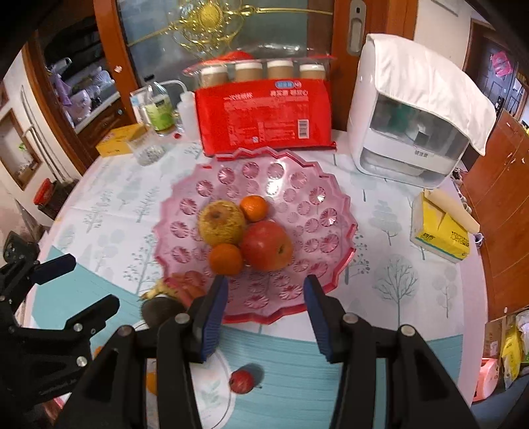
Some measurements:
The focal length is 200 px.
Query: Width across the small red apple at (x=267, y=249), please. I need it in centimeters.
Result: Around 6.3 centimeters, I'd say.
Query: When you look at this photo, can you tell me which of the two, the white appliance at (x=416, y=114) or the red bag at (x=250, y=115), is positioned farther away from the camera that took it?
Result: Probably the red bag.
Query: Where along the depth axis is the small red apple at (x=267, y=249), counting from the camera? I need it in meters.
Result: 0.244 meters from the camera.
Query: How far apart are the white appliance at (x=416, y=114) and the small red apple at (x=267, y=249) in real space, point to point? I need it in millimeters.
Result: Around 348 millimeters, point to point.
